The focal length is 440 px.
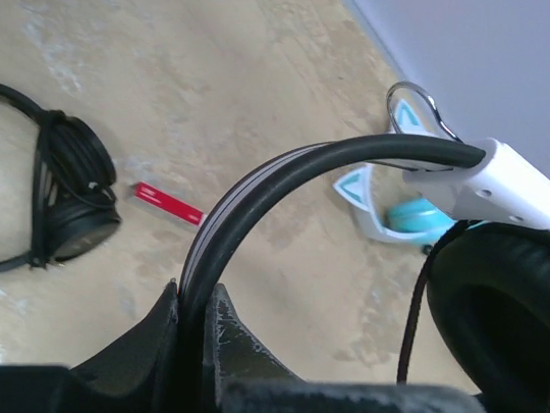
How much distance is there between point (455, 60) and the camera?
22.86 inches

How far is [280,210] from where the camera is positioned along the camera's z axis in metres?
0.500

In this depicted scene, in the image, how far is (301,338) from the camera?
1.661 ft

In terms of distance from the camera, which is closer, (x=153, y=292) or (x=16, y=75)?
(x=16, y=75)

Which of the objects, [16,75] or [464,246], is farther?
[16,75]

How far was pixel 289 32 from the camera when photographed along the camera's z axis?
51.9cm

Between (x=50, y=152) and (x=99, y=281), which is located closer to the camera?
(x=50, y=152)

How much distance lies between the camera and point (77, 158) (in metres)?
0.322

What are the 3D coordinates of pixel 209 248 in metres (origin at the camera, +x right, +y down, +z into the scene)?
(-0.019, 0.012, 0.123)

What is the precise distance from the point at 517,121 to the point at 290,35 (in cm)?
31.4

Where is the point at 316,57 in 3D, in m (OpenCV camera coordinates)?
(0.048, -0.178, 0.539)

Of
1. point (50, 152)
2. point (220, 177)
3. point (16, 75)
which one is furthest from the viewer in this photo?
point (220, 177)

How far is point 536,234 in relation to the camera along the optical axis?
0.159m

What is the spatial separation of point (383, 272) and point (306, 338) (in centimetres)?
14.1

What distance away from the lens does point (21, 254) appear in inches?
13.03

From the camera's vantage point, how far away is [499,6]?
1.662ft

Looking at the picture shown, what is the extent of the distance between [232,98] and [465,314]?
1.147ft

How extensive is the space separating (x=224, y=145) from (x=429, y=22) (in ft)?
1.000

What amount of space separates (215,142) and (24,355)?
0.889ft

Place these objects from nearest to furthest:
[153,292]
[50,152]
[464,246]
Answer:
[464,246] < [50,152] < [153,292]

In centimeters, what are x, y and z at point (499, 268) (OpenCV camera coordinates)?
(8.0, 2.2, 16.6)

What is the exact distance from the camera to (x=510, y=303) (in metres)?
0.175

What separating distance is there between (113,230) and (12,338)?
0.410 ft
